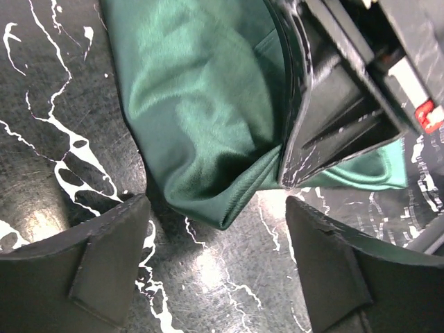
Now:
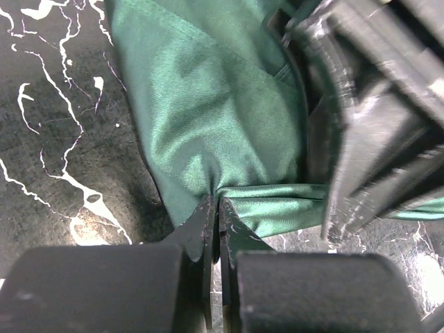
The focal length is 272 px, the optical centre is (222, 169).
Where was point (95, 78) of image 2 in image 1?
[85, 28]
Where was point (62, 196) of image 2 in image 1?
[47, 139]
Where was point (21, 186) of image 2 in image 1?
[4, 125]
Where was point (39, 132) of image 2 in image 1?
[26, 73]
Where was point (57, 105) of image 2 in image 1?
[45, 49]
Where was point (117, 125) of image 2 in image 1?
[106, 75]
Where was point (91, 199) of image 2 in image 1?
[78, 144]
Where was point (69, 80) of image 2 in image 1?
[58, 26]
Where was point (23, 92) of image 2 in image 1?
[10, 32]
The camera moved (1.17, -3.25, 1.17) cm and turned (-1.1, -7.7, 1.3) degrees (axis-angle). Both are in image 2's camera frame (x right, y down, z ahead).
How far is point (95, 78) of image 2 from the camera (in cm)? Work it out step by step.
In image 1: (85, 28)
Lens distortion: small
Without the rotation = (85, 28) rotated by (1.1, 7.7, -1.3) degrees = (124, 32)
Shift in y = 32 - 78 = -46 px
Pixels from centre = 32 - 169 = -137 px
Depth = (focal length * move down - pixels from centre * move ahead) / shift = (272 * (-3.25) - (-137) * 1.17) / (-46) = (-884 - (-160.29)) / (-46) = -723.71 / (-46) = 15.7 cm
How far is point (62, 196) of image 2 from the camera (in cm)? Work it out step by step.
In image 1: (47, 139)
Lens distortion: small
Without the rotation = (47, 139) rotated by (1.1, 7.7, -1.3) degrees = (94, 139)
Shift in y = 139 - 196 = -57 px
Pixels from centre = 139 - 169 = -30 px
Depth = (focal length * move down - pixels from centre * move ahead) / shift = (272 * (-3.25) - (-30) * 1.17) / (-57) = (-884 - (-35.1)) / (-57) = -848.9 / (-57) = 14.9 cm
